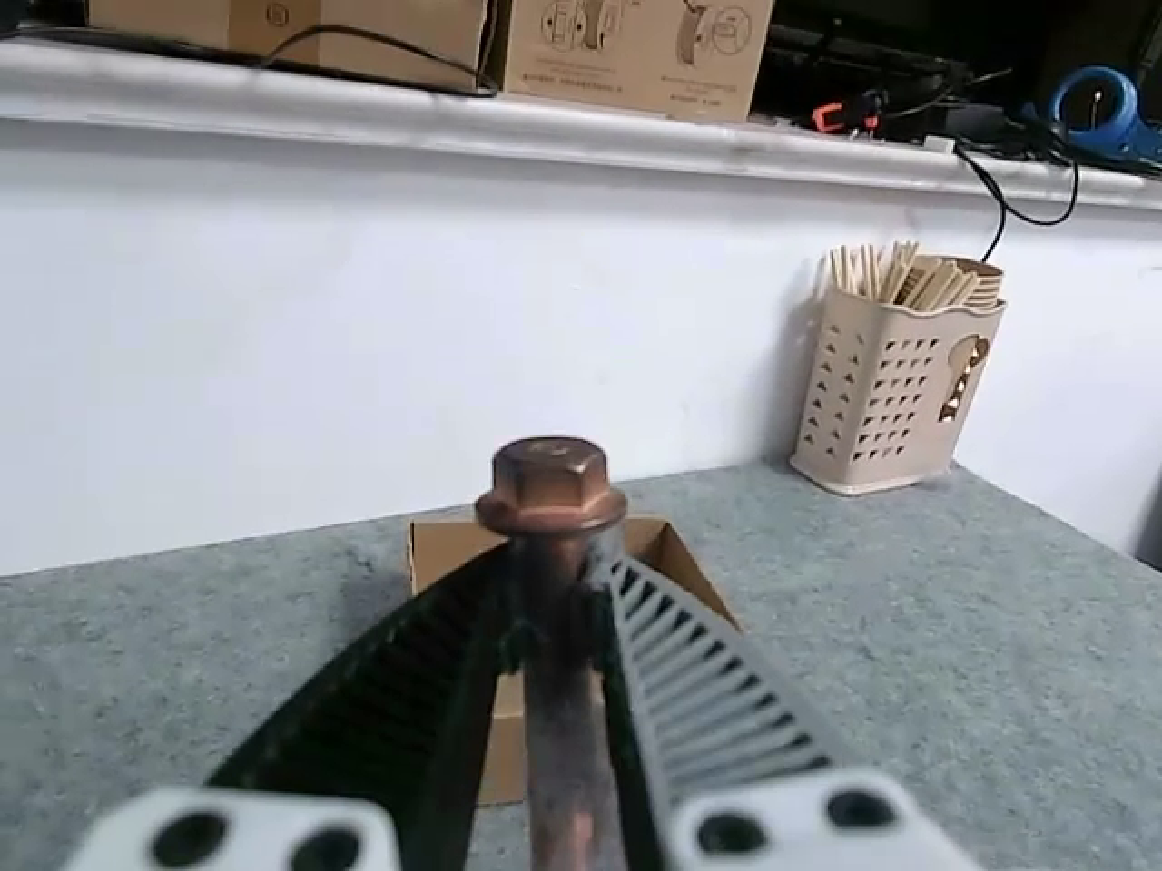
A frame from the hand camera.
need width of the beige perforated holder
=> roughly 5.4 in
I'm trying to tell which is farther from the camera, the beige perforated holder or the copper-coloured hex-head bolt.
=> the beige perforated holder
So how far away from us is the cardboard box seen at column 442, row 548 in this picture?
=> roughly 18.1 in
